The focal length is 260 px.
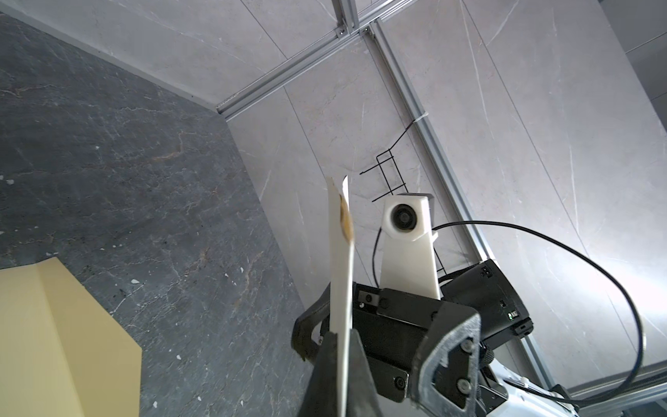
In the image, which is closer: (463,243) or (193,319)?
(193,319)

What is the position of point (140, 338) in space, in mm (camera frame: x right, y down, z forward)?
(-222, 139, 311)

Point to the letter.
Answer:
[342, 269]

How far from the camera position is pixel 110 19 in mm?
407

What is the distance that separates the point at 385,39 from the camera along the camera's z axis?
2.137 feet

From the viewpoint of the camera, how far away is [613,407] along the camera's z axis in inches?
22.88

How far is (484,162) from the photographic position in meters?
0.640

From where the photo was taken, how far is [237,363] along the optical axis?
1.383ft

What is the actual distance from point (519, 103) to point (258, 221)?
70.3cm

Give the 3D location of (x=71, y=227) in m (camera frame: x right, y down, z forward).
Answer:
(-0.285, 0.019, 0.292)

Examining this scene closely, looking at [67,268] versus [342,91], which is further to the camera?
[342,91]

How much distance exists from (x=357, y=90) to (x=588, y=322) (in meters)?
0.783

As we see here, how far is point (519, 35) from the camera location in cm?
60.7

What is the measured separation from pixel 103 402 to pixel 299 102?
2.206 ft

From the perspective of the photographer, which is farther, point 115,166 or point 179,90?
point 179,90

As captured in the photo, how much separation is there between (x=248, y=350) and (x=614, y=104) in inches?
36.34

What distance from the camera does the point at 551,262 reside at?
61.8cm

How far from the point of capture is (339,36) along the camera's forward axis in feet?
2.219
